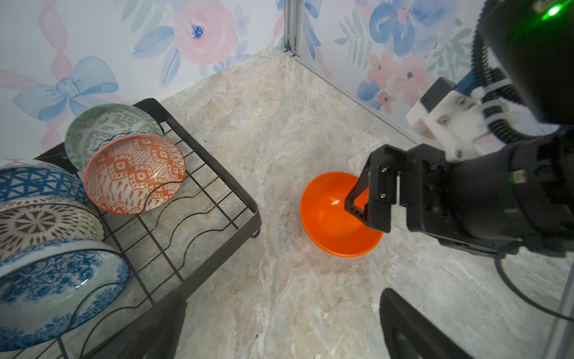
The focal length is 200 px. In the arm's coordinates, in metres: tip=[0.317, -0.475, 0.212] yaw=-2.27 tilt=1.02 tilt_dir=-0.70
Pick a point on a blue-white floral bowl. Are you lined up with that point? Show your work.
Blue-white floral bowl: pixel (64, 278)
Going straight down, the gripper lands at: (280, 312)
Gap right in the picture ≈ -0.263 m
Gap up in the picture ≈ 0.035 m
Picture right, in the arm's axes = (cos(yaw), sin(yaw)) = (cos(-2.27), sin(-2.27)) = (-0.644, -0.765)
Picture up, in the arm's axes = (-sin(yaw), cos(yaw)) = (0.765, -0.644)
Move = gap right * picture right + gap up * picture up = -0.263 * (-0.644, -0.765) + 0.035 * (0.765, -0.644) = (0.196, 0.179) m
New position = tip + move = (0.317, -0.475) + (0.196, 0.179) = (0.513, -0.296) m
Distance to move = sqrt(0.196^2 + 0.179^2) = 0.265 m
Lined up (within 0.02 m)? 0.265 >= 0.02, so no
